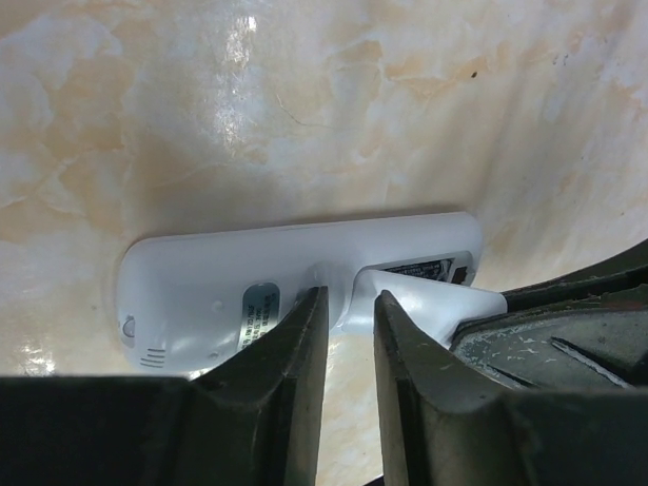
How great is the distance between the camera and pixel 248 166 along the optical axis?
135mm

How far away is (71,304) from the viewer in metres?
0.13

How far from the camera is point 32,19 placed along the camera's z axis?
0.09 m

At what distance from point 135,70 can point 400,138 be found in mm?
90

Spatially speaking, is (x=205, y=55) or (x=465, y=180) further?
(x=465, y=180)

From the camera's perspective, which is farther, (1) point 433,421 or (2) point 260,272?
(2) point 260,272

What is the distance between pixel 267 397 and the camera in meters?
0.07

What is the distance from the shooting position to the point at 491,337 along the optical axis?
16.2 cm

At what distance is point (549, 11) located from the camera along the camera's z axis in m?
0.17

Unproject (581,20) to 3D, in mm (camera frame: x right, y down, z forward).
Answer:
(107, -92, 182)

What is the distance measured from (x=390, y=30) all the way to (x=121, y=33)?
3.00 inches

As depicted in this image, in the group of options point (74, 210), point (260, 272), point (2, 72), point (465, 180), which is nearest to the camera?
point (2, 72)

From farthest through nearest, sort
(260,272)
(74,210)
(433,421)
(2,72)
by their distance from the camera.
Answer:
(260,272) > (74,210) > (2,72) > (433,421)

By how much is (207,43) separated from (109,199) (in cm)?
4.7

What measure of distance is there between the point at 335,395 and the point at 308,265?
0.334 feet

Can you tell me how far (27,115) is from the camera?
3.99 inches

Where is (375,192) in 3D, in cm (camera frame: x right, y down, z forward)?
(1.9, -1.9, 16.8)

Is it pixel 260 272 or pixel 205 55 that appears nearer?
pixel 205 55

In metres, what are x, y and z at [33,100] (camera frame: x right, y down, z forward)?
(-0.063, -0.031, 0.101)

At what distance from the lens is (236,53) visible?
11.8cm

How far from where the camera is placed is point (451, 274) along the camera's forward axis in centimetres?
18.4

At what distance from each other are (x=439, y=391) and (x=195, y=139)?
0.296 ft

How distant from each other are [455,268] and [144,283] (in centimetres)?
11.9
